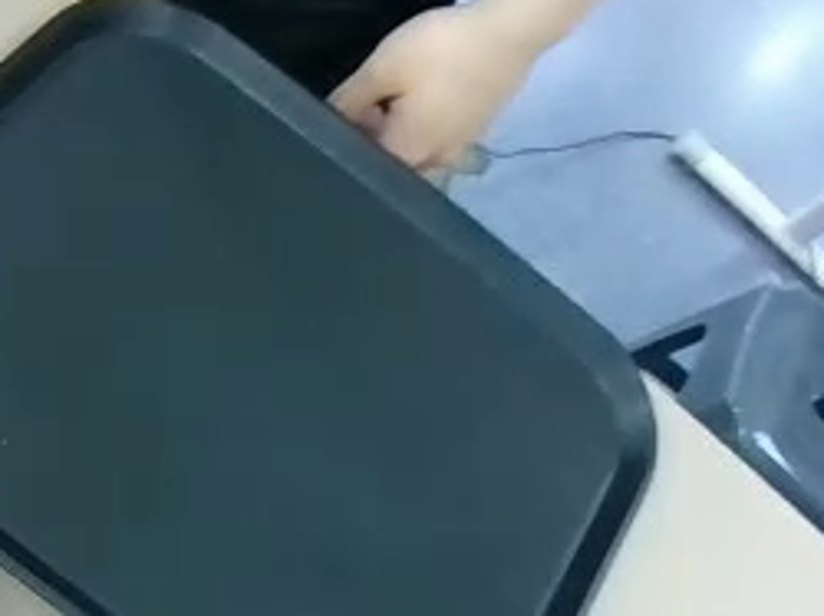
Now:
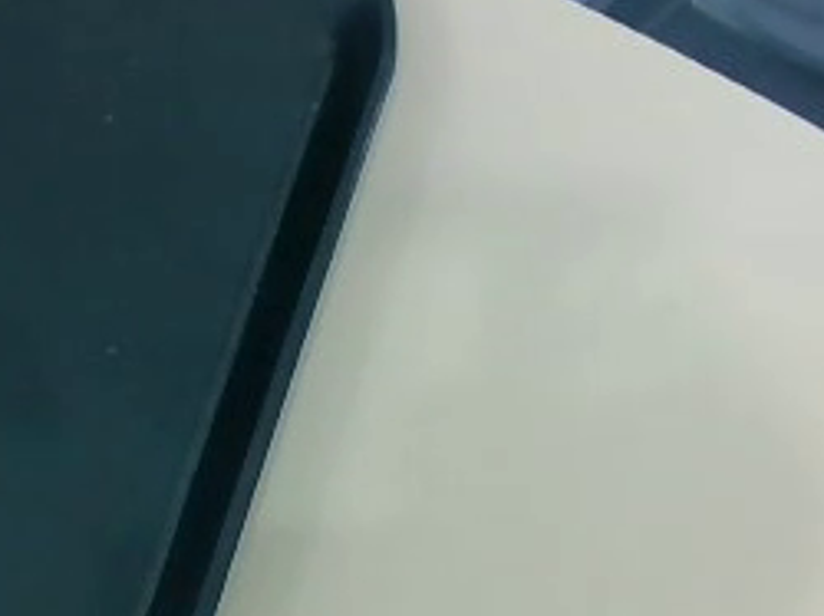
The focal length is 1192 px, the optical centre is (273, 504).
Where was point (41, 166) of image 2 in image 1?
[454, 484]
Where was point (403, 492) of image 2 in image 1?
out of view
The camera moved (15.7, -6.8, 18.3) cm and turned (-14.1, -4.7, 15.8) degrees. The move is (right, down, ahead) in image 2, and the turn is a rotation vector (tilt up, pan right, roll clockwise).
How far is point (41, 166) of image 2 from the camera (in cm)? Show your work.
Match in image 1: (454, 484)
Lens distortion: too large to triangulate
Depth by eye ≈ 30.0 cm
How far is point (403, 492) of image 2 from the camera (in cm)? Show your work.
Match in image 1: out of view, so can't triangulate
Depth by eye ≈ 31.4 cm
